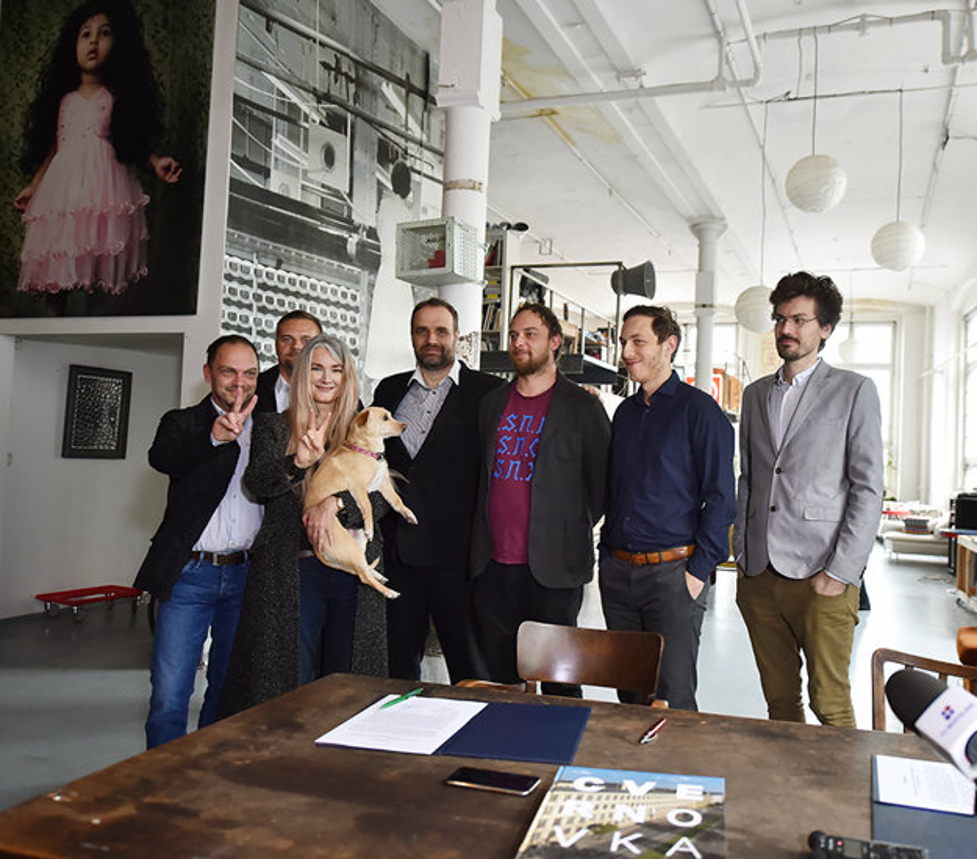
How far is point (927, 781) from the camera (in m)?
1.501
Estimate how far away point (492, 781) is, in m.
1.462
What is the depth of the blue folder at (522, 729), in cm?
172.0
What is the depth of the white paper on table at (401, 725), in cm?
175.2
